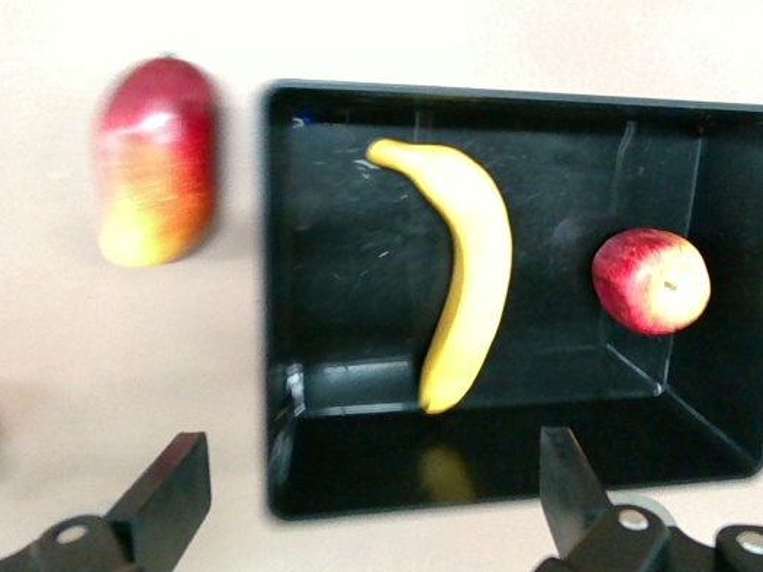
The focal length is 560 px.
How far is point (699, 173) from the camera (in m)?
0.416
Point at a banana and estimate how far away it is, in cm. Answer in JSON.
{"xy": [448, 179], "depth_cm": 35.2}
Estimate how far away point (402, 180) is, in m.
0.378
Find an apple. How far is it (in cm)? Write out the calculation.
Location: (652, 285)
Endpoints: (594, 281), (710, 281)
Apparent size = 710 - 594 = 116 px
Real size ≈ 7.3 cm
Depth = focal length * real size / apparent size = 560 * 7.3 / 116 = 35.2 cm
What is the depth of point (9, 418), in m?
0.365
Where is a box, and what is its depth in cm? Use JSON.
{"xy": [675, 408], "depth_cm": 43.5}
